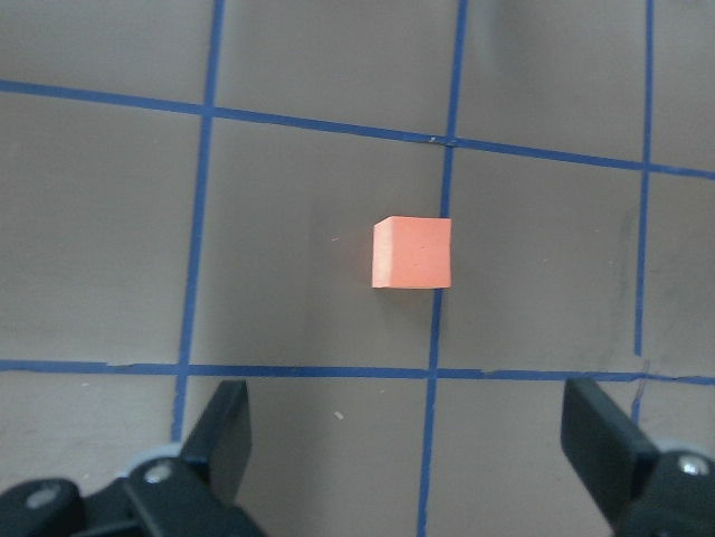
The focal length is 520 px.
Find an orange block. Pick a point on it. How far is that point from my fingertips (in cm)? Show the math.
Where the fingertips would meet: at (404, 393), depth ~ 15.9 cm
Orange block: at (410, 246), depth ~ 46.4 cm
Ahead = object depth - fingertip depth = 46.4 - 15.9 = 30.5 cm
Right of the fingertips ~ 2.8 cm
Down from the fingertips ~ -5.6 cm
Straight-line distance = sqrt(ahead**2 + right**2 + down**2) = sqrt(30.5**2 + 2.8**2 + (-5.6)**2) = 31.1 cm
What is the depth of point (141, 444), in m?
0.464
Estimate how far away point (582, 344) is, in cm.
56.2
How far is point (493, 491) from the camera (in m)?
0.533
